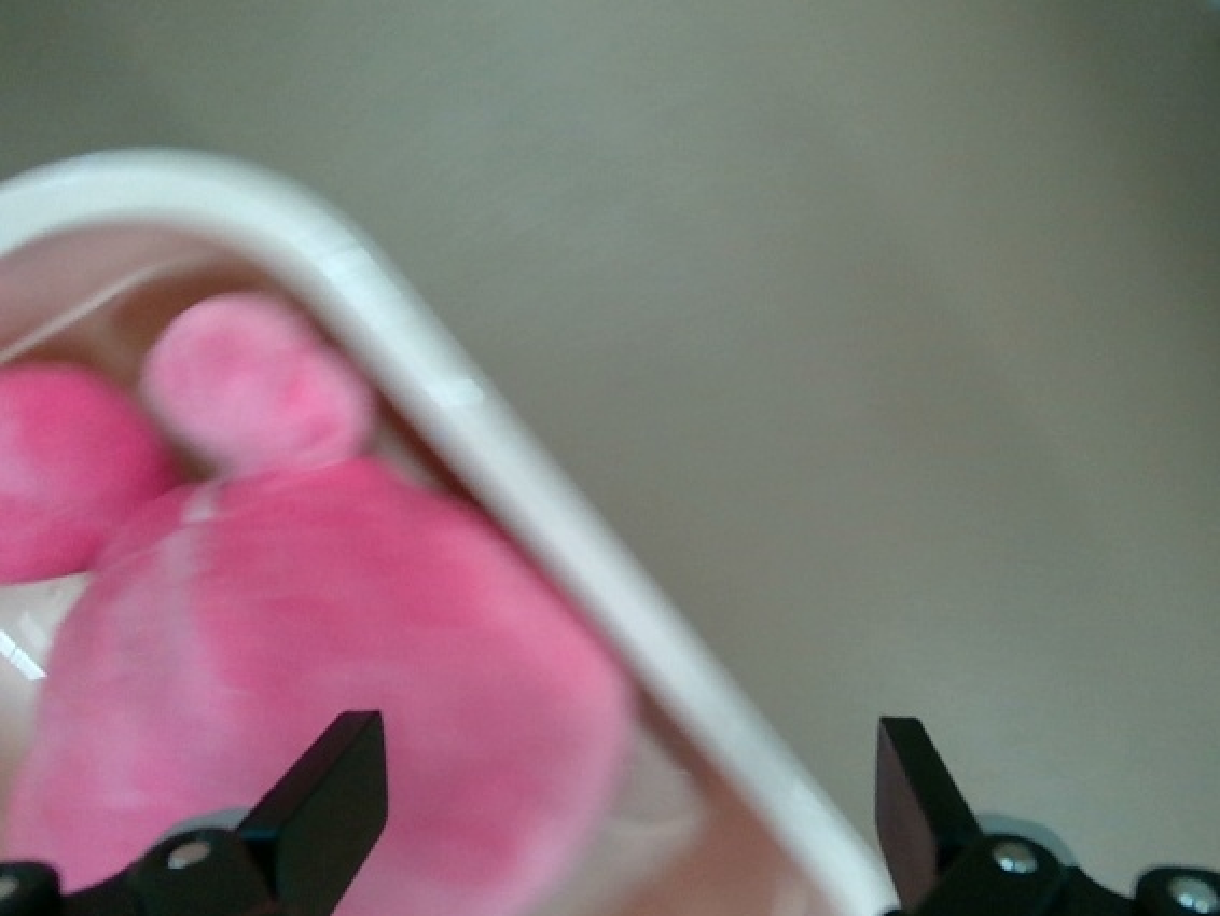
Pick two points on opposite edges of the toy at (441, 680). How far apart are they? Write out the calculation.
True size: about 15.8 cm
Endpoints: (95, 567), (628, 741)
Size in the image = sqrt((628 - 95)^2 + (741 - 567)^2) = 561 px
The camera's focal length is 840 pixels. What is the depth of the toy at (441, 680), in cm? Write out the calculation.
Depth = focal length * true size / size in the image = 840 * 15.8 / 561 = 23.7 cm
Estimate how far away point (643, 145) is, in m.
0.354
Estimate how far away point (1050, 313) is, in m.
0.406
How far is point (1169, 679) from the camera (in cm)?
43.9
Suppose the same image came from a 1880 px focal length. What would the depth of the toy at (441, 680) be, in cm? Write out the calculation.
Depth = focal length * true size / size in the image = 1880 * 15.8 / 561 = 52.9 cm
